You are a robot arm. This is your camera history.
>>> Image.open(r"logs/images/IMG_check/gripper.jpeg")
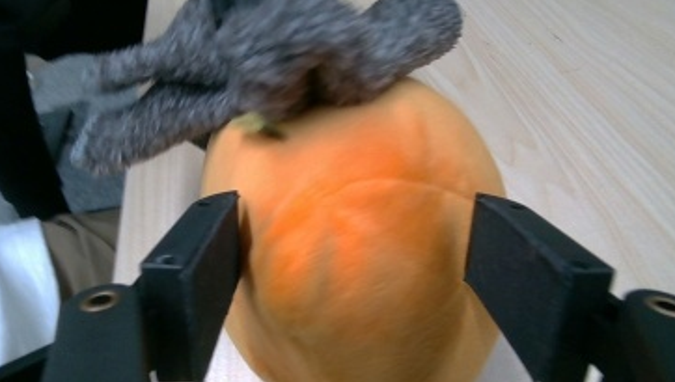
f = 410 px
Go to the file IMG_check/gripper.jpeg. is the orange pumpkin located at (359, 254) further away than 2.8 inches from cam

yep

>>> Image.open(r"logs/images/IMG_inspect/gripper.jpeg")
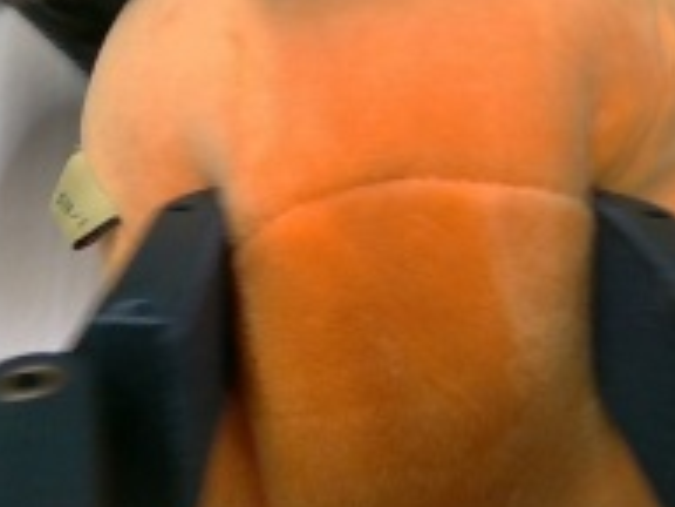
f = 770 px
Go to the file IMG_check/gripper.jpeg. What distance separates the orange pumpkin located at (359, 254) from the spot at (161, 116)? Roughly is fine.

~3 inches

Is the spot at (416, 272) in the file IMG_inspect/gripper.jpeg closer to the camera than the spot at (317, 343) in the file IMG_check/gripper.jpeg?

yep

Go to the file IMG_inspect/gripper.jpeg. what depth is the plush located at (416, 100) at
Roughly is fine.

~3 inches

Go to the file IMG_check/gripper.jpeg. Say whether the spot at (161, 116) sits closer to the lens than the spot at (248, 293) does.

nope

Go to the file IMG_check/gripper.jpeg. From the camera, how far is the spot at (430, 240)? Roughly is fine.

~4 inches

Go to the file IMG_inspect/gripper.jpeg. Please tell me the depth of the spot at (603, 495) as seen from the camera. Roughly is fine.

~4 inches

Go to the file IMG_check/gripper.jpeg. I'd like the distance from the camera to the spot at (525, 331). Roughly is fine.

~3 inches

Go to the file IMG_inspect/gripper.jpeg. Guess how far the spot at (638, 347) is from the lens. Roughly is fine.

~3 inches

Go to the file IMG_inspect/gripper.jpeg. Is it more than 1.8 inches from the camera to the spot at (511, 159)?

yep

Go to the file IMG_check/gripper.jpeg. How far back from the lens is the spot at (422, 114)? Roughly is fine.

~5 inches

